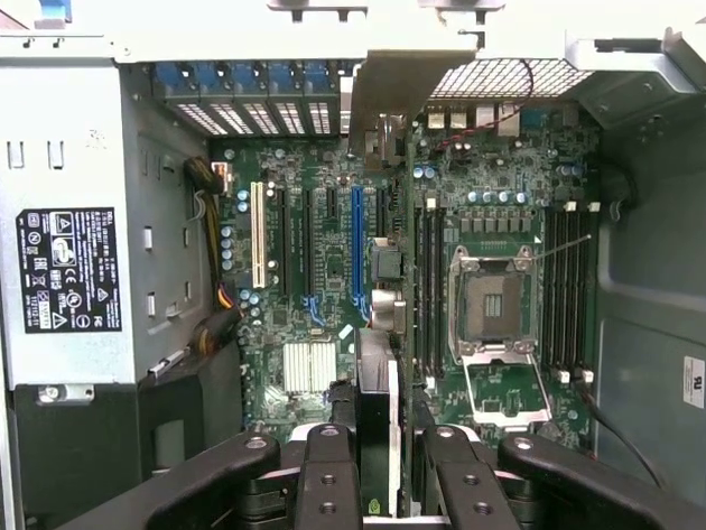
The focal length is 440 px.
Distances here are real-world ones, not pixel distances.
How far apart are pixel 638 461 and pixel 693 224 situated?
0.180 metres

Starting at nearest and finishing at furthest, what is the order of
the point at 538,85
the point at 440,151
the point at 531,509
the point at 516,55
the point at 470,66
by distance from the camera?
the point at 531,509
the point at 516,55
the point at 470,66
the point at 538,85
the point at 440,151

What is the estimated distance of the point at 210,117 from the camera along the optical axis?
30.0 cm

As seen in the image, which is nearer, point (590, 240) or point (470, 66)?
point (470, 66)

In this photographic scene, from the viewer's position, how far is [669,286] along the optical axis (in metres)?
0.300

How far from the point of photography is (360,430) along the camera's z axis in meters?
0.116

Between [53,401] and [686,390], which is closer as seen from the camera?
[53,401]

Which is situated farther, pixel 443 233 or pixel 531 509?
pixel 443 233

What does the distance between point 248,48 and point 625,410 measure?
0.371m

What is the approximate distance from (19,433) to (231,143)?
244mm

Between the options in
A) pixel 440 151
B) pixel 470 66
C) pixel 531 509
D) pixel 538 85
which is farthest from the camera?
pixel 440 151

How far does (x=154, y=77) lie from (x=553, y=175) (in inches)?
12.22

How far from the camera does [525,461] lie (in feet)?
0.311

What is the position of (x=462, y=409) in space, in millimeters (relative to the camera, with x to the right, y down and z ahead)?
(95, 126, 382)

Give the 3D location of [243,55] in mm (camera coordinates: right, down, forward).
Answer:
(-54, -103, 217)

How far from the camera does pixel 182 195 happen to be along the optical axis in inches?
12.01

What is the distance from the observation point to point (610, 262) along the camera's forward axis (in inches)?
14.53

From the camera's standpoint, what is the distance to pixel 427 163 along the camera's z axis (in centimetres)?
37.0

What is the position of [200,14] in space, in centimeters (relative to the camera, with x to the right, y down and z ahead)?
(-13.0, -21.4, 37.5)

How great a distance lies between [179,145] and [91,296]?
12.3cm

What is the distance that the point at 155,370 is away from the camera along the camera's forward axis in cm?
25.1

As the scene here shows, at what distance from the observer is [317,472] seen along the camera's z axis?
87 mm

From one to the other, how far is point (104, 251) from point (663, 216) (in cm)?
35.5
